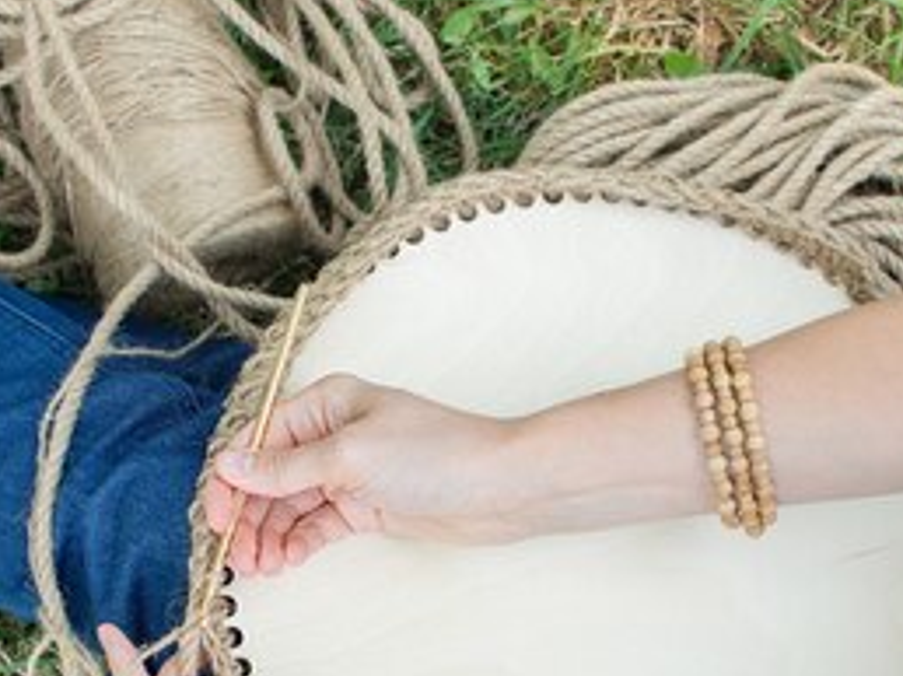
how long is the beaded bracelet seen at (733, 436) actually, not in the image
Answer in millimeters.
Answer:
Looks like 70 mm.
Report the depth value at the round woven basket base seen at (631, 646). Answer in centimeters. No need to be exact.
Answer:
It's 115 cm away.
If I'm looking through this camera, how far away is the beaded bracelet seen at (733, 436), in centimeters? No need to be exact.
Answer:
The beaded bracelet seen at (733, 436) sits about 106 cm away.
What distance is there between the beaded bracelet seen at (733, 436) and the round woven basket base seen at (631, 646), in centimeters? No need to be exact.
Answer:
Roughly 12 cm in a straight line.
